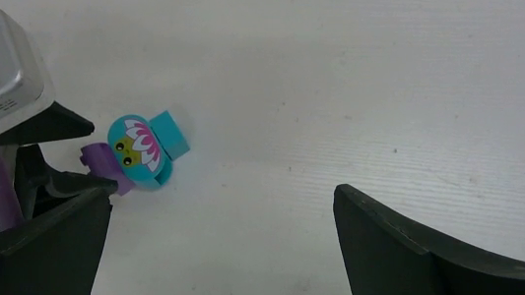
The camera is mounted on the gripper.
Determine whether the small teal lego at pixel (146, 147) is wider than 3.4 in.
no

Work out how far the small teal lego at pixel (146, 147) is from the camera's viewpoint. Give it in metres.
0.325 m

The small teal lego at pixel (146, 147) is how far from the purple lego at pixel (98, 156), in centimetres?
3.9 cm

